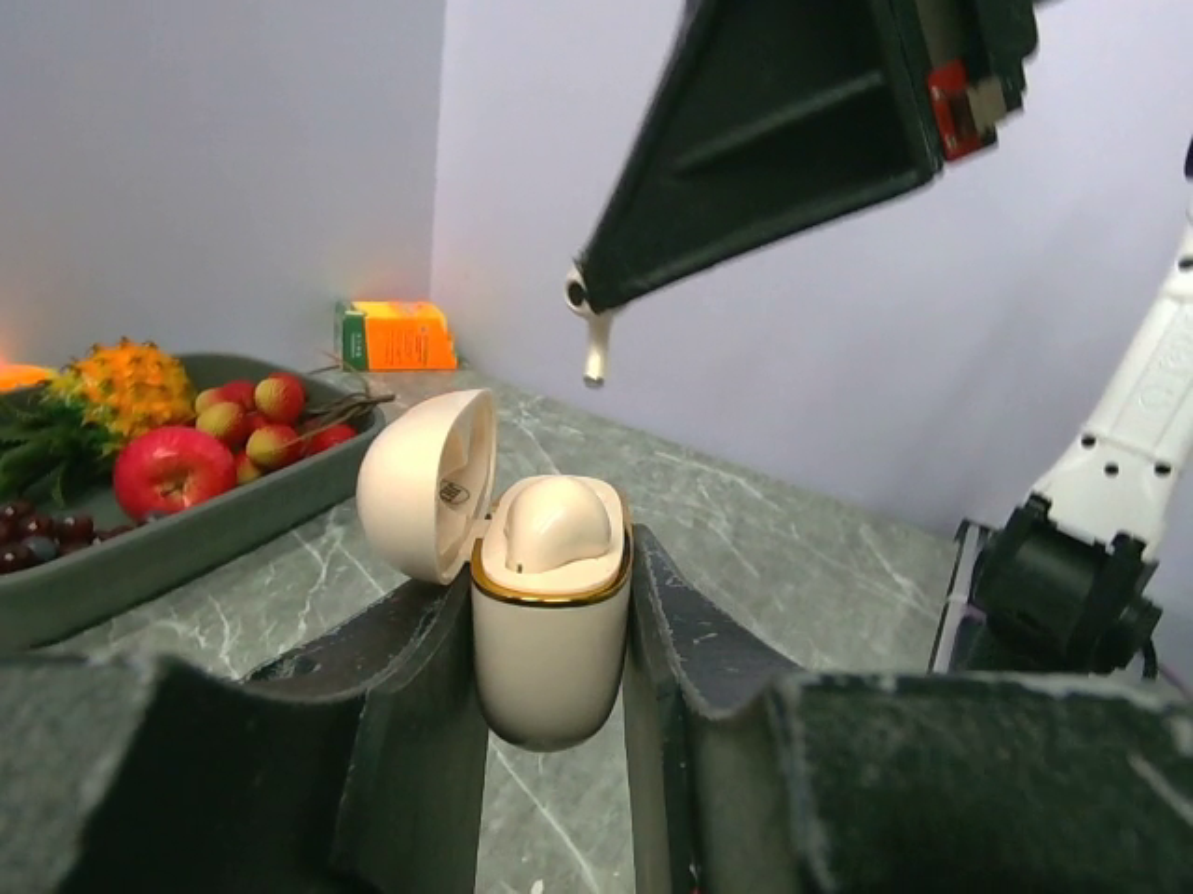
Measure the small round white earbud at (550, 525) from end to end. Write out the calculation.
Real size ≈ 1.4 cm
Edges: (506, 525), (610, 525)
Size in the image = 610 - 506 = 104 px
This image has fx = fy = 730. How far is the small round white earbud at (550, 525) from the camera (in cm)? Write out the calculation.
Depth = focal length · real size / size in the image = 730 · 1.4 / 104 = 9.8 cm
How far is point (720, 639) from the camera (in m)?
0.088
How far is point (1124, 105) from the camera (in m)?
0.564
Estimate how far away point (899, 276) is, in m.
0.686
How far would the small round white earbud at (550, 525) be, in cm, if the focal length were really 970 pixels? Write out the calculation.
Depth = focal length · real size / size in the image = 970 · 1.4 / 104 = 13.1 cm
